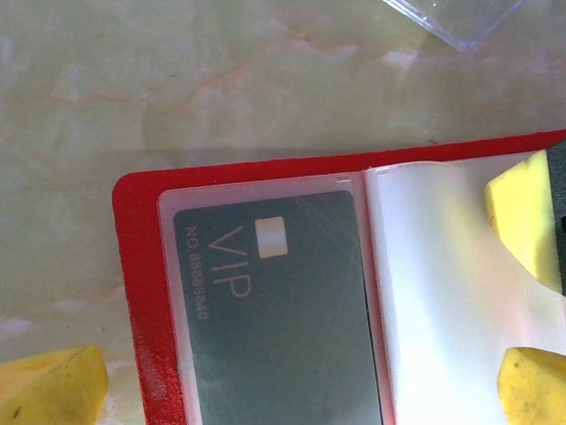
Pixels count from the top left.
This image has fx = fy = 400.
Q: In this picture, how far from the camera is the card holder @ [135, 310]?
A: 10.6 centimetres
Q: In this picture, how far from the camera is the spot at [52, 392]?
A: 7.8 centimetres
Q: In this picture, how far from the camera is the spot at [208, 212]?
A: 11.0 centimetres
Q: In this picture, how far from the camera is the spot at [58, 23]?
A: 12.2 centimetres
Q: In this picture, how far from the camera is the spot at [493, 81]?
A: 14.0 centimetres
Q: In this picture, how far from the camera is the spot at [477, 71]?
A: 14.0 centimetres
